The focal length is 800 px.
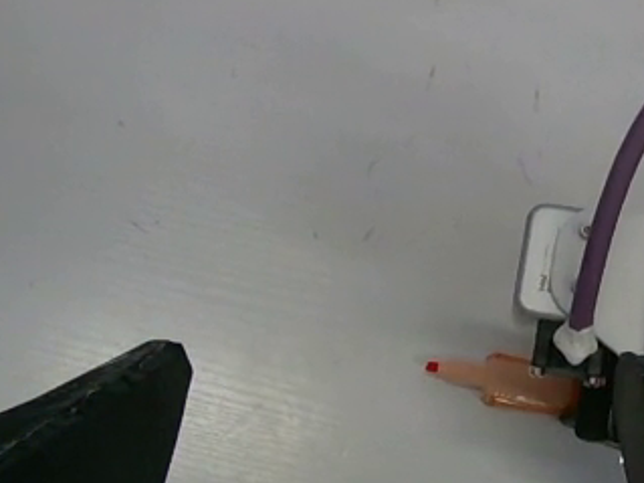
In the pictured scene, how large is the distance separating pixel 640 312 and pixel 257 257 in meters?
0.22

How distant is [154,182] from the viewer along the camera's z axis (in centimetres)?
42.3

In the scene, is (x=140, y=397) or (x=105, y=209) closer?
(x=140, y=397)

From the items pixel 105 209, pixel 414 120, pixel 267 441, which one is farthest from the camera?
pixel 414 120

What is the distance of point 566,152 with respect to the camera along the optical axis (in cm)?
44.8

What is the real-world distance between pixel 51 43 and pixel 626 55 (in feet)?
1.08

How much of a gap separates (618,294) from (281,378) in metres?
0.20

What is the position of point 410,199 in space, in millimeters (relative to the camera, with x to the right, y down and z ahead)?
(49, -23, 431)

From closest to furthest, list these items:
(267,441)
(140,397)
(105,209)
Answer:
(140,397), (267,441), (105,209)

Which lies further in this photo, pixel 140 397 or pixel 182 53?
pixel 182 53

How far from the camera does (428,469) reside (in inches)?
15.30

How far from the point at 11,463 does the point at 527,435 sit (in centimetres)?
34.2

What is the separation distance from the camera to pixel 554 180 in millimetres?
441

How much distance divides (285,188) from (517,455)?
18.4 centimetres

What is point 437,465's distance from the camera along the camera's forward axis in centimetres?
38.9

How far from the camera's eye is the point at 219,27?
45.3 centimetres

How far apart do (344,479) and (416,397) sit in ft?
0.18

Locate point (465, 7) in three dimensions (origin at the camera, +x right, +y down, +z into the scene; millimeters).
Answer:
(86, -139, 471)

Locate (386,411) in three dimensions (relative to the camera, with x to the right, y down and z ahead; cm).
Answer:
(3.3, 8.5, 39.6)

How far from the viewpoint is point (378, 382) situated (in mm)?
400

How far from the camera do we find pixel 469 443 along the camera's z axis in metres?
0.39

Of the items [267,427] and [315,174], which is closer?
[267,427]

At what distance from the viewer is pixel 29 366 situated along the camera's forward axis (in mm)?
390
